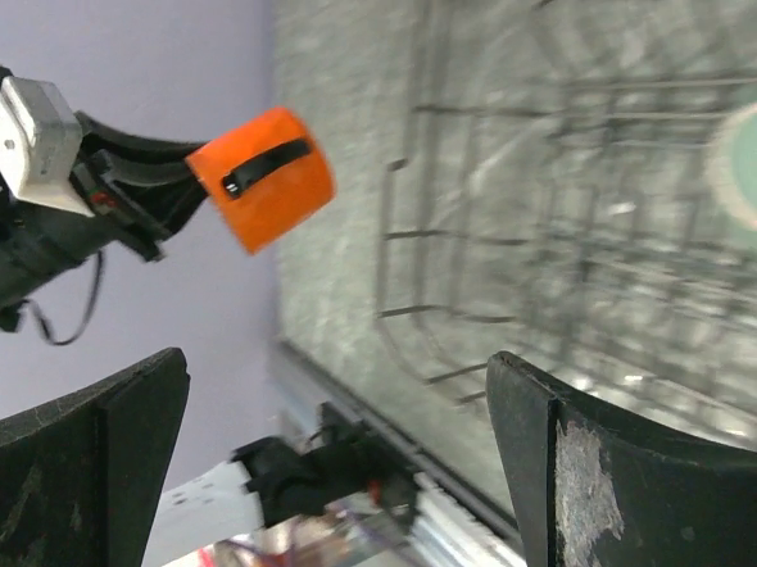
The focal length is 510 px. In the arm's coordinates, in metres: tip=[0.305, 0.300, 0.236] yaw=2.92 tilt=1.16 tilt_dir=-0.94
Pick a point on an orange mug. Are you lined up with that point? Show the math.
Orange mug: at (263, 175)
Going straight down, the gripper lands at: (721, 282)
Offset right in the image ≈ -0.211 m
Offset up in the image ≈ 0.053 m
Image right, in the arm's axes = (cos(yaw), sin(yaw)) = (cos(2.92), sin(2.92)) = (-0.976, 0.220)
Image up, in the arm's axes = (-sin(yaw), cos(yaw)) = (-0.220, -0.976)
Move = offset right × image right + offset up × image up = -0.211 × (-0.976, 0.220) + 0.053 × (-0.220, -0.976) = (0.194, -0.098) m
Target = tip + move = (0.305, 0.300) + (0.194, -0.098) = (0.499, 0.202) m
Length of the move = √(0.194² + (-0.098)²) = 0.217 m
Lined up (within 0.02 m)? 0.217 ≥ 0.02, so no
